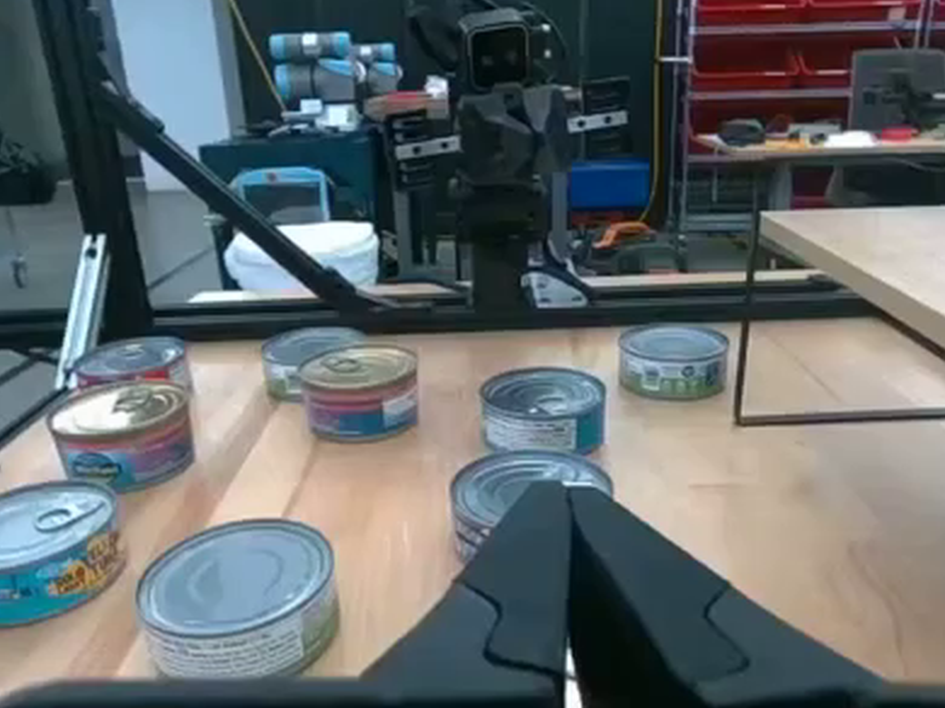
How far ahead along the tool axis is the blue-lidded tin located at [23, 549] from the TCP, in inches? About 8.9 in.
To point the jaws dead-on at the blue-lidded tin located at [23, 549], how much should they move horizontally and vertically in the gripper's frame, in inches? Left by 9.5 in, down by 6.0 in.
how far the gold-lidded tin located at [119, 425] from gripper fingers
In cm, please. About 44.1 cm.
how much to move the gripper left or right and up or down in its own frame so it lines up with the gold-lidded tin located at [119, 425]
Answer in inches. Left by 9.6 in, down by 5.4 in.
